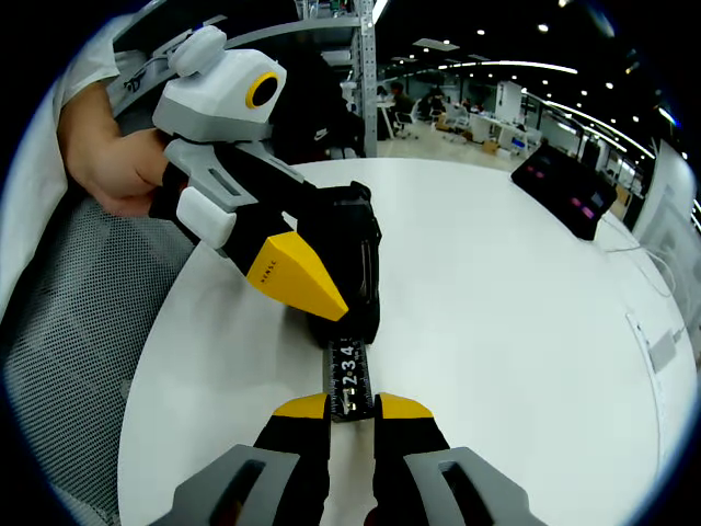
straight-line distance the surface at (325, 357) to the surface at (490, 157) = 3.772 meters
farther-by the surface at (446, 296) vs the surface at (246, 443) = 0.077 meters
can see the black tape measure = yes
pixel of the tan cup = no tan cup in view
